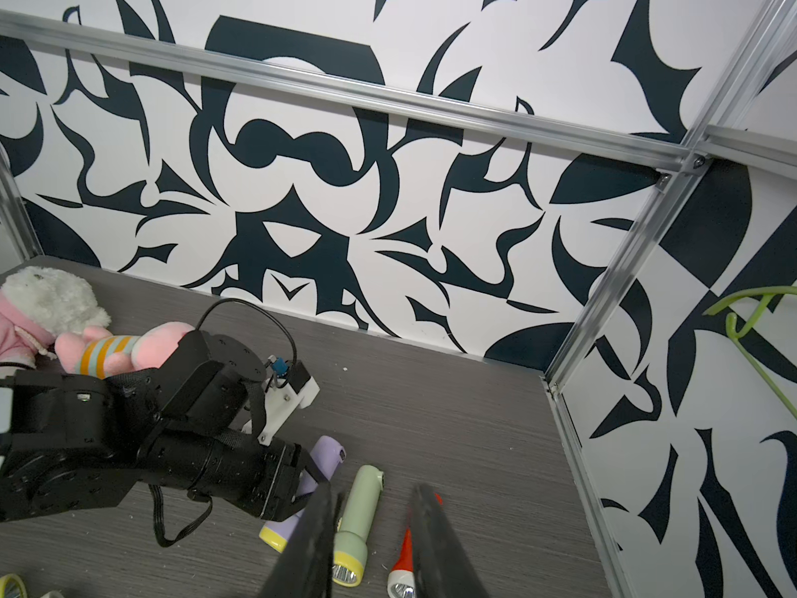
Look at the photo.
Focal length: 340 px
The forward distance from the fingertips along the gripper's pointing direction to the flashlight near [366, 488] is 0.219 m.
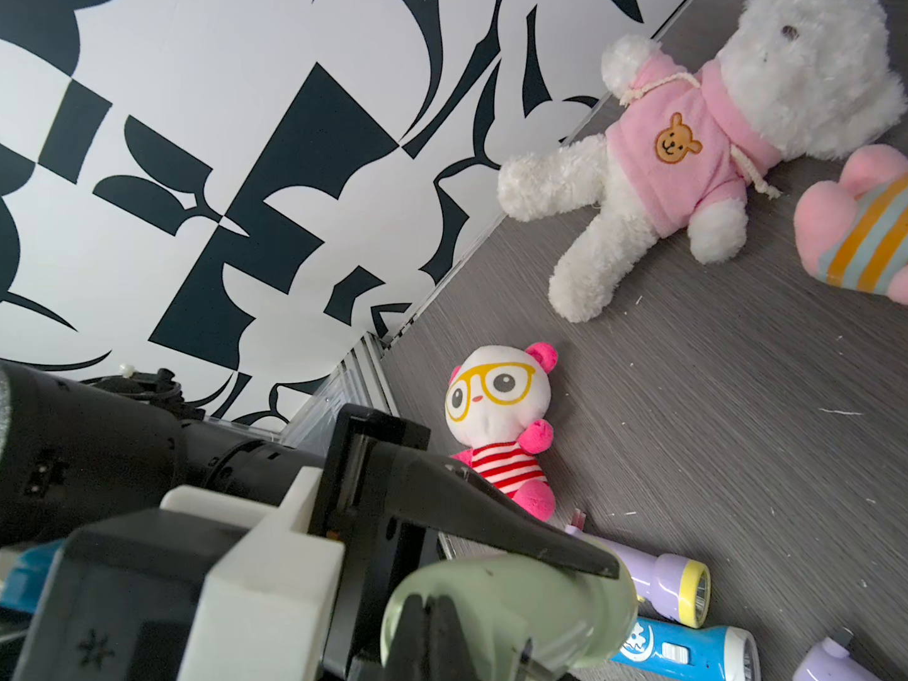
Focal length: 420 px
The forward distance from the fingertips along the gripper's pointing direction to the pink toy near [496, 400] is 0.324 m.
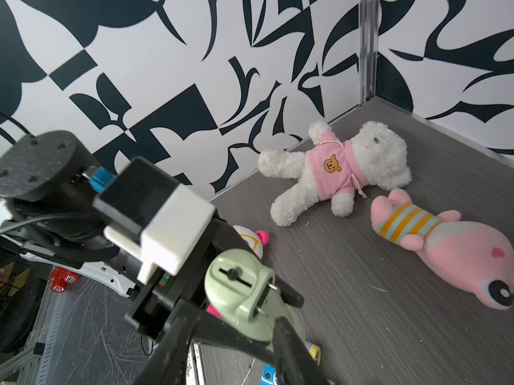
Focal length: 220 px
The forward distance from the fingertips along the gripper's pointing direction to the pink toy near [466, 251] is 0.189 m.
